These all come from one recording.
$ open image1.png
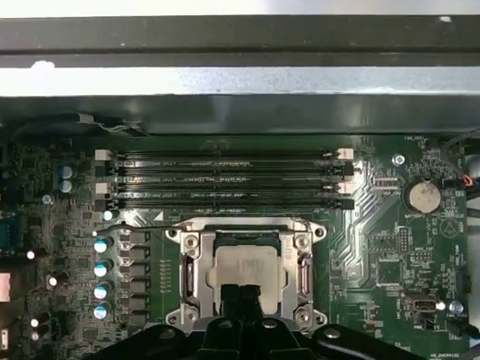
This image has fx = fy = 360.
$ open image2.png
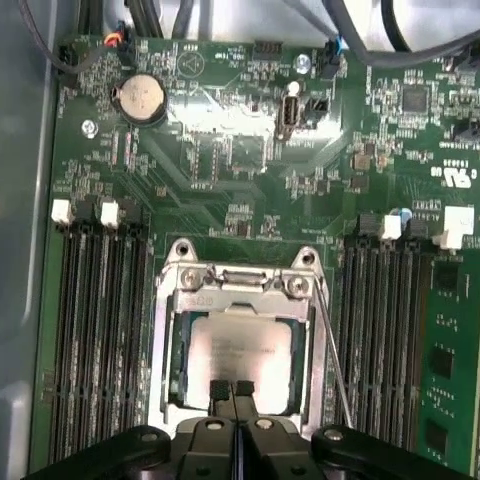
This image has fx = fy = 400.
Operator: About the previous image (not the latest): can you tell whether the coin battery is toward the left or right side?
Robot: right
